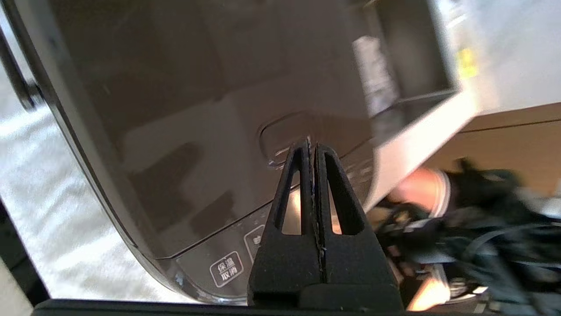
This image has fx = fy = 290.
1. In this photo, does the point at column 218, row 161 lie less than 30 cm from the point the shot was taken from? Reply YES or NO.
YES
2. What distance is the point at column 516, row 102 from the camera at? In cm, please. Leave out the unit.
90.9
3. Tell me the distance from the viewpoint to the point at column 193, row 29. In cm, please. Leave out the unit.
20.6
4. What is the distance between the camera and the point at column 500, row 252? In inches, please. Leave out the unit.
17.5
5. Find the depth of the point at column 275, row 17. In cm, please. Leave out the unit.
24.2
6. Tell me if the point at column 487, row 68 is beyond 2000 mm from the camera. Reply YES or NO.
NO
